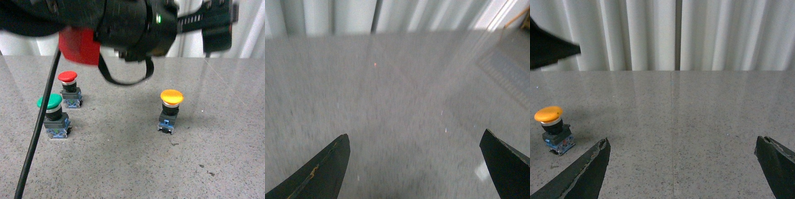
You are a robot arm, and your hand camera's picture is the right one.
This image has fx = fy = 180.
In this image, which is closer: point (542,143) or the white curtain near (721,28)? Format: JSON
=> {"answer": "point (542,143)"}
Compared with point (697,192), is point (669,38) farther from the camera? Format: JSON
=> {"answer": true}
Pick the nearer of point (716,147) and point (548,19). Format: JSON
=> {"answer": "point (716,147)"}
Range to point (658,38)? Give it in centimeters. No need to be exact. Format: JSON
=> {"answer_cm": 63}
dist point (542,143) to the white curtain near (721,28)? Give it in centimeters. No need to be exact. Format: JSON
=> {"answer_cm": 60}
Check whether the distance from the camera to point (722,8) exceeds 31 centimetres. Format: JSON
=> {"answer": true}
